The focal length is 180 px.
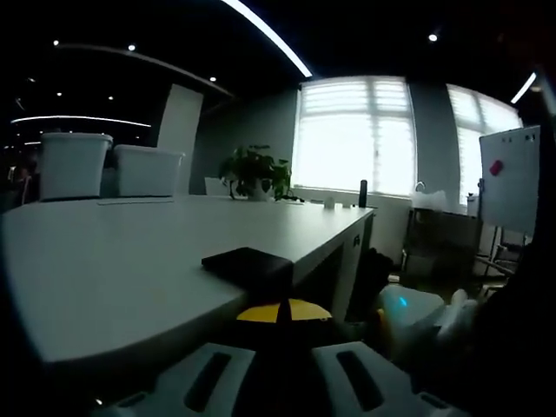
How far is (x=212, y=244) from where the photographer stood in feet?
0.577

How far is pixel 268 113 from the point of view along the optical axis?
111.06 inches

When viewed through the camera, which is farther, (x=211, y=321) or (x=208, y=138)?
(x=208, y=138)

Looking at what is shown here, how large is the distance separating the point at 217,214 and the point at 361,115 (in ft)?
8.123

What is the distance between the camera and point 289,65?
7.942 feet

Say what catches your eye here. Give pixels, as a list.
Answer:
- white desk (113, 260)

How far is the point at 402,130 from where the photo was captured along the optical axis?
182.8 cm

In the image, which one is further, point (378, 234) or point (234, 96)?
point (234, 96)

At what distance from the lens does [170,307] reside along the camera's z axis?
6.7cm

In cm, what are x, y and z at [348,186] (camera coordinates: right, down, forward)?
(84.0, -32.5, 224.4)

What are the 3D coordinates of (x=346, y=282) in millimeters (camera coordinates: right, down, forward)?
(180, 205, 478)

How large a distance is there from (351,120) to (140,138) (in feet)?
20.037

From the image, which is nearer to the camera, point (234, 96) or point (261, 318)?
point (261, 318)

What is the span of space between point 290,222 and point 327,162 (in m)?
2.217

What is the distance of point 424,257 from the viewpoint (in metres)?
1.473

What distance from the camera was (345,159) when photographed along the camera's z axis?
2.252 meters

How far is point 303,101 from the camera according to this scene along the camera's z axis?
253.8 centimetres

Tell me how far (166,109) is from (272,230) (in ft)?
10.275
